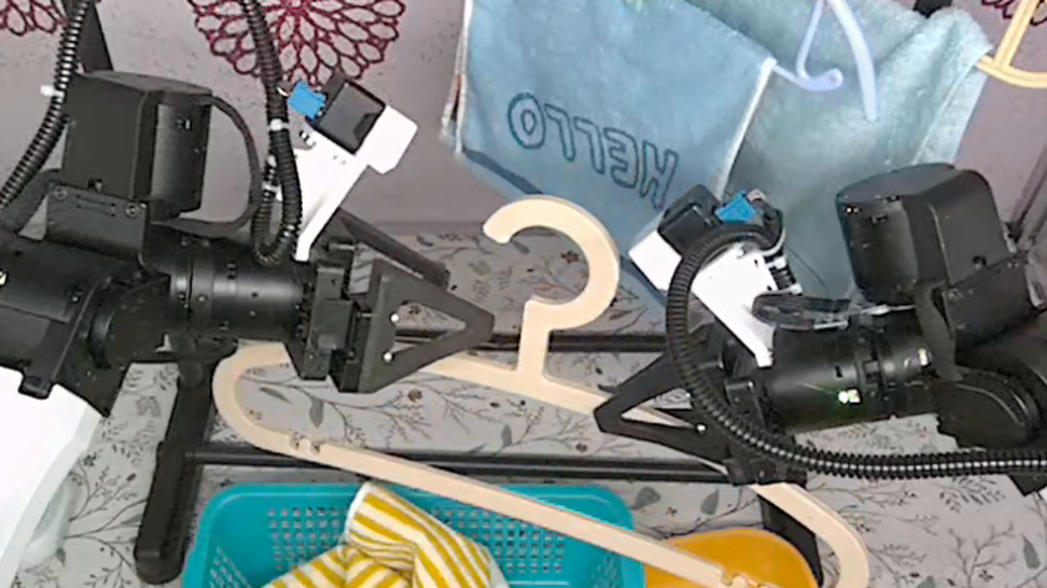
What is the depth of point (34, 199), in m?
0.514
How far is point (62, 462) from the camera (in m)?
0.398
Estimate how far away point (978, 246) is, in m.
0.502
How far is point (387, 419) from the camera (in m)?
1.077
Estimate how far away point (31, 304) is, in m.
0.455
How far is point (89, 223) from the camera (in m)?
0.505
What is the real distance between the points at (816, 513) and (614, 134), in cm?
31.4
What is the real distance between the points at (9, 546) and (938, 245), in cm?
42.4
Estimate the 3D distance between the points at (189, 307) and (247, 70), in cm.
64.3
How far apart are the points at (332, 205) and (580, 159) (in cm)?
32.3
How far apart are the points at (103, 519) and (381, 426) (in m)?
0.270
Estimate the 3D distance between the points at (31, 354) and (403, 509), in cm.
43.5
